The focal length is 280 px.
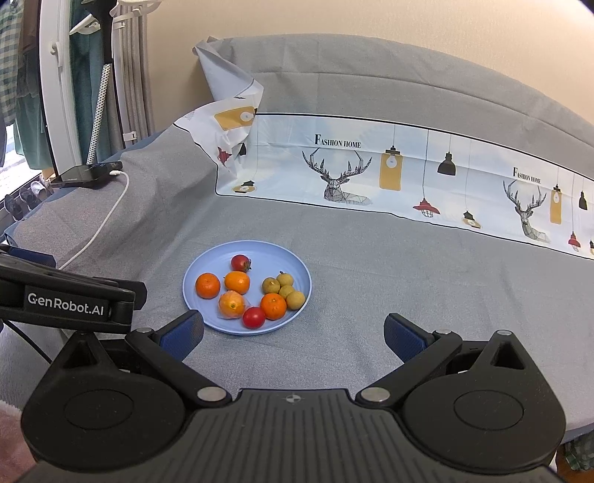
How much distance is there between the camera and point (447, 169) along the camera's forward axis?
2.146ft

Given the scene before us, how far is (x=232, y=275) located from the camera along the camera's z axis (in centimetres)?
39.8

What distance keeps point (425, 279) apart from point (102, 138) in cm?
101.3

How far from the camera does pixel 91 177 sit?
1.113 ft

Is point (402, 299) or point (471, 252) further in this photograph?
point (471, 252)

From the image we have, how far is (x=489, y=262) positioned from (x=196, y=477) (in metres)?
0.63

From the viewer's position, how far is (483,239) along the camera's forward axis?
0.56m

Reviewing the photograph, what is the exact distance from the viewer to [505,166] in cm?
60.1

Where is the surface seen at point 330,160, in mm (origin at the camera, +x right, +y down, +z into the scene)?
(94, -239, 718)

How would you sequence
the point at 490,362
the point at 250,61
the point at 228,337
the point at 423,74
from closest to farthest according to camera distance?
the point at 490,362
the point at 228,337
the point at 423,74
the point at 250,61

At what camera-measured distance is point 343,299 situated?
415 mm

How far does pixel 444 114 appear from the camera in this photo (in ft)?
1.96

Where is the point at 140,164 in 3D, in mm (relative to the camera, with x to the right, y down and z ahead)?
(-273, -149, 420)

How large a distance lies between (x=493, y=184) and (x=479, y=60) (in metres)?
0.40

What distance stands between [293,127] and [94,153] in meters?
0.60

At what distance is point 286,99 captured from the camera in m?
0.67

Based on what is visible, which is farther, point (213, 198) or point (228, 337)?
point (213, 198)

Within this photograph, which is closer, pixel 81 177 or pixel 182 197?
pixel 81 177

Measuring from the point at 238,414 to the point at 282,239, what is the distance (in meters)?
0.48

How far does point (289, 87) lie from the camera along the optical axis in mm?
650

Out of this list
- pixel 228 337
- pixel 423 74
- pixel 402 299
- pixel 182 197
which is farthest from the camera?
pixel 423 74

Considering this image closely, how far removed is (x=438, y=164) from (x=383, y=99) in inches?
8.91

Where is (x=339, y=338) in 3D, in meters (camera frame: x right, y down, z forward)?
(0.058, 0.119, 0.357)
